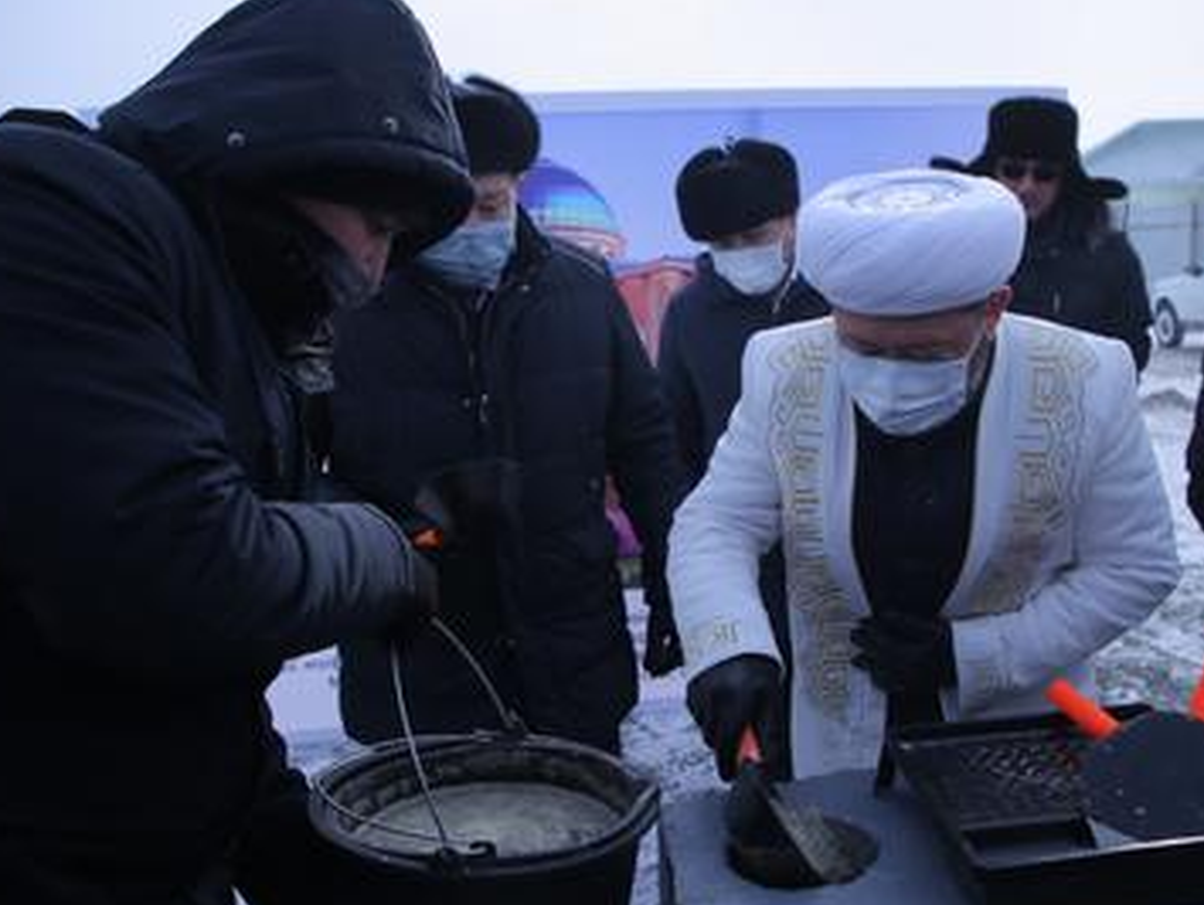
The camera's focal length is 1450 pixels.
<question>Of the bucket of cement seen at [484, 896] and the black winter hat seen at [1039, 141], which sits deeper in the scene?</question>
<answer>the black winter hat</answer>
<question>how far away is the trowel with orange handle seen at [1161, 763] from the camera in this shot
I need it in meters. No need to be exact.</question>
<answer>1.22 meters</answer>
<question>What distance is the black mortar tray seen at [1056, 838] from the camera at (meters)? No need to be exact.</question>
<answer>1.29 meters</answer>
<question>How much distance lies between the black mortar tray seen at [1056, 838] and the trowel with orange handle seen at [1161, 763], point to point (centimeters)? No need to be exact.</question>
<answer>13 centimeters</answer>
